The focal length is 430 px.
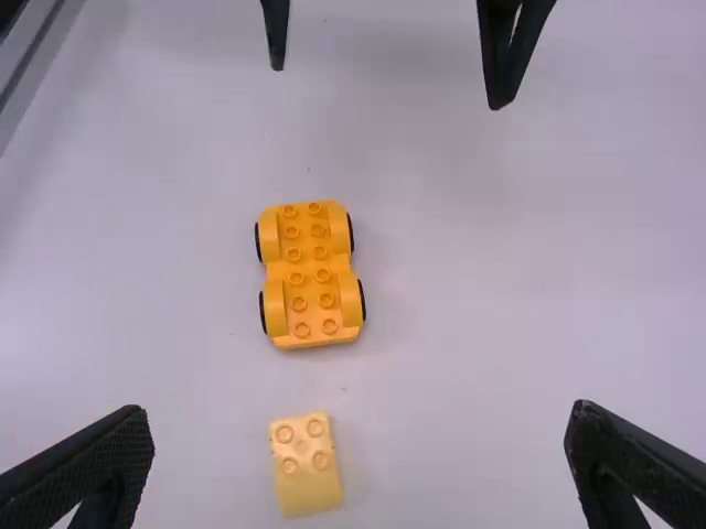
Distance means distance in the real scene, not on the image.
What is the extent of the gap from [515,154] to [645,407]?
0.20 m

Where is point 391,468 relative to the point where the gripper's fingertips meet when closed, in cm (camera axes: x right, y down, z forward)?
(2.0, 7.6, 14.5)

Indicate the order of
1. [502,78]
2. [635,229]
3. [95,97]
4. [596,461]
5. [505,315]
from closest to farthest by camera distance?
[596,461] < [502,78] < [505,315] < [635,229] < [95,97]

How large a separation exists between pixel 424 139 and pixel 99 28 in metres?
0.30

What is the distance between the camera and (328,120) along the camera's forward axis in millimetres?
342

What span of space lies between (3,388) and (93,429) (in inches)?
9.16

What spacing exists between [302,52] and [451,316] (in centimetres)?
26.2

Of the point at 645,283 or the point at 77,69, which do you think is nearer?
the point at 645,283

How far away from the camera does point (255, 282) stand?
282 millimetres

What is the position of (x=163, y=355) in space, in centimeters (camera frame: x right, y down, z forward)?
(-11.5, 5.2, 26.0)

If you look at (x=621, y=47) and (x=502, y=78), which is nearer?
(x=502, y=78)

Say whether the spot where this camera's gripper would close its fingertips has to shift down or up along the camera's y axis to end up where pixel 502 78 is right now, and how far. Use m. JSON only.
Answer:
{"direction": "up", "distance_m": 0.118}

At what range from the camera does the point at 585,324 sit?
11.02 inches

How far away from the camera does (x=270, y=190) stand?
0.31 m

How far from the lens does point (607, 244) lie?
30.6cm

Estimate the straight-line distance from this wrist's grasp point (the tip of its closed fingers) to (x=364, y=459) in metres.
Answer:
0.16

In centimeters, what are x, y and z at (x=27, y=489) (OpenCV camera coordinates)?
(-4.7, 3.2, 6.2)

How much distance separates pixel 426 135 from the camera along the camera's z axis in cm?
34.0

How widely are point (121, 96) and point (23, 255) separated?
14.7 cm

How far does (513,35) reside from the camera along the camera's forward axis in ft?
0.59

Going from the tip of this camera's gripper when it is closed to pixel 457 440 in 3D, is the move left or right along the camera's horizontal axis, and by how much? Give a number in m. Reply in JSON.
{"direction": "right", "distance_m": 0.058}

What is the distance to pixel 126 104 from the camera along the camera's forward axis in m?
0.34

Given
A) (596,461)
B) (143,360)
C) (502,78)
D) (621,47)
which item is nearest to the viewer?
(596,461)

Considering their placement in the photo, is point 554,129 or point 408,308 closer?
point 408,308

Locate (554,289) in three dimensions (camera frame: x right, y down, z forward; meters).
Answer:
(0.134, 0.013, 0.289)

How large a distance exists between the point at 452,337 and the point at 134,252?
217 millimetres

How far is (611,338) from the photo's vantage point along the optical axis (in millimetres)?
277
